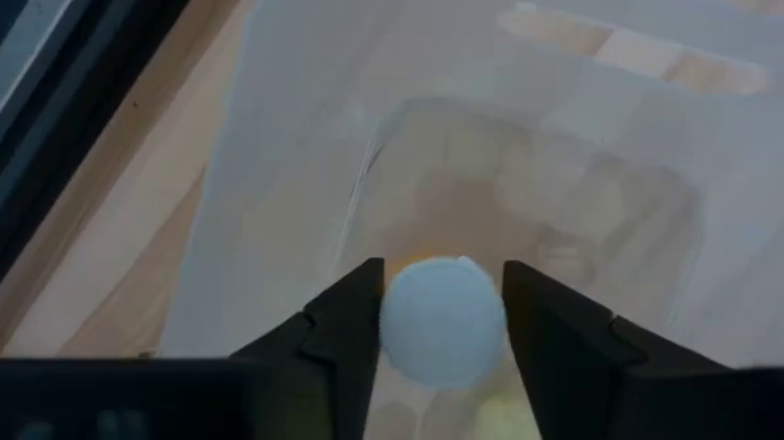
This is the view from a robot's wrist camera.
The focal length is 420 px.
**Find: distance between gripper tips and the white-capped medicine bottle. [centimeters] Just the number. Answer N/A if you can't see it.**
2.1

